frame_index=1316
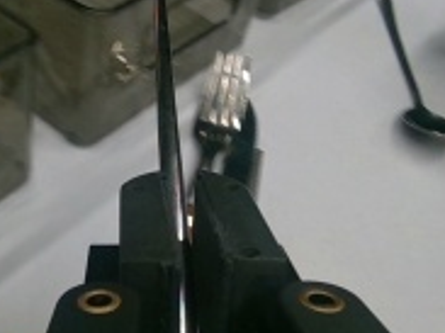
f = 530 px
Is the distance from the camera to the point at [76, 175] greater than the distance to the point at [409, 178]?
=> No
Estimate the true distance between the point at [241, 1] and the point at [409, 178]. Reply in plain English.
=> As the crow flies, the point at [241, 1] to the point at [409, 178] is 13.4 centimeters.
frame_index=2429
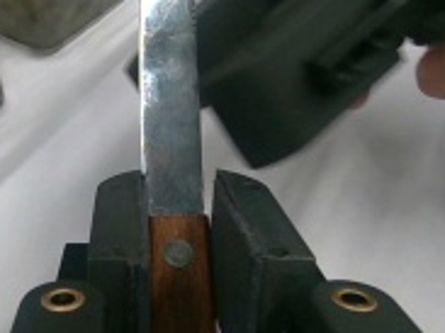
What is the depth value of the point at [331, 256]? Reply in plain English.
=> The range from the camera to the point at [331, 256] is 20.7 centimeters.
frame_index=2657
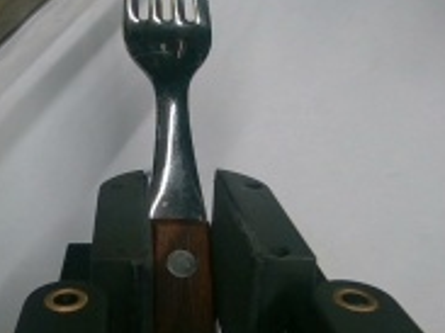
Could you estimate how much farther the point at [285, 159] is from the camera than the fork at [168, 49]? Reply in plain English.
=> Along the optical axis, the point at [285, 159] is offset behind the fork at [168, 49] by 3.6 centimeters.
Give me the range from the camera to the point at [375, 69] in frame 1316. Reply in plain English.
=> The camera's distance to the point at [375, 69] in frame 1316 comes out to 37.2 centimeters.
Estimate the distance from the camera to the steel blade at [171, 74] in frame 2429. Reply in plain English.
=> The distance between the lens and the steel blade at [171, 74] in frame 2429 is 11.3 centimeters.
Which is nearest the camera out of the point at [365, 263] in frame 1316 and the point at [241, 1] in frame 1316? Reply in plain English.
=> Of the point at [365, 263] in frame 1316 and the point at [241, 1] in frame 1316, the camera is closer to the point at [365, 263] in frame 1316.
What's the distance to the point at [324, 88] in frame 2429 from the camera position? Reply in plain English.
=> The photo places the point at [324, 88] in frame 2429 at a depth of 11.6 centimeters.
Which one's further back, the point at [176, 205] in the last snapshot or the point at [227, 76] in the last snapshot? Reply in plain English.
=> Between the point at [176, 205] in the last snapshot and the point at [227, 76] in the last snapshot, the greater distance from the camera belongs to the point at [227, 76] in the last snapshot.
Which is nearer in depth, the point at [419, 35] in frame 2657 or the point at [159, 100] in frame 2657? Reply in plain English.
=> Of the two, the point at [419, 35] in frame 2657 and the point at [159, 100] in frame 2657, the one nearest the camera is the point at [159, 100] in frame 2657.
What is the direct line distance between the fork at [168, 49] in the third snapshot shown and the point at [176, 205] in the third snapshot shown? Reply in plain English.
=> A string stretched from the fork at [168, 49] in the third snapshot shown to the point at [176, 205] in the third snapshot shown would measure 5.4 centimeters.
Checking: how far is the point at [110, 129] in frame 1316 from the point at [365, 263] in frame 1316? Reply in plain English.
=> Measured in 3D, the distance from the point at [110, 129] in frame 1316 to the point at [365, 263] in frame 1316 is 13.8 centimeters.
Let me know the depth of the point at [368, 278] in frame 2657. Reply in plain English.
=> The point at [368, 278] in frame 2657 sits 15.7 centimeters from the camera.
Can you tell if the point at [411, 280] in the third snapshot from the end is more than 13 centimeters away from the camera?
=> Yes
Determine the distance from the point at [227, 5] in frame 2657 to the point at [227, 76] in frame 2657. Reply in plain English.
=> Measured in 3D, the distance from the point at [227, 5] in frame 2657 to the point at [227, 76] in frame 2657 is 3.7 centimeters.
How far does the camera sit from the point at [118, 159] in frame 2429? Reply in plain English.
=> The camera's distance to the point at [118, 159] in frame 2429 comes out to 22.1 centimeters.
